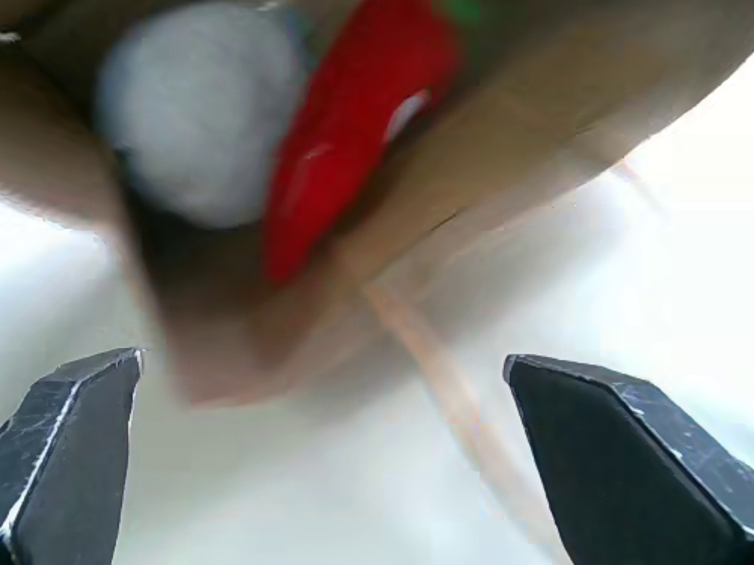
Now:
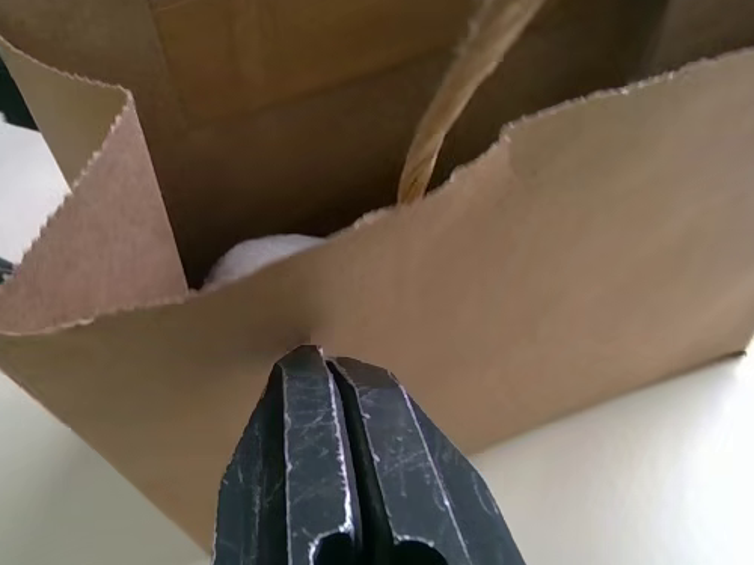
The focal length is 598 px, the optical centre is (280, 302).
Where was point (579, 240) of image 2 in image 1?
out of view
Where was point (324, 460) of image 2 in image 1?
on the gripper
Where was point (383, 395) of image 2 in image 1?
on the gripper
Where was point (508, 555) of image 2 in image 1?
on the gripper
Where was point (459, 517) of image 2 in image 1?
on the gripper
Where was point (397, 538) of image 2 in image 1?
on the gripper
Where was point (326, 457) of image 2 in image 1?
on the gripper
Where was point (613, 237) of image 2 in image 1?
out of view
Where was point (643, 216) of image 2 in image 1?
out of view
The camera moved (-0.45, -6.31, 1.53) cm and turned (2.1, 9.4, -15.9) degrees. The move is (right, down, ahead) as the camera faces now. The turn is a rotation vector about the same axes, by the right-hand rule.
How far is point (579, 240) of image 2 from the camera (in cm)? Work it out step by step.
Same point in image 1: out of view, so can't triangulate
Estimated depth ≈ 10.7 cm
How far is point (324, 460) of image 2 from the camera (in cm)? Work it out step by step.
Same point in image 1: it moves with the camera, so can't triangulate
Estimated depth ≈ 6.4 cm
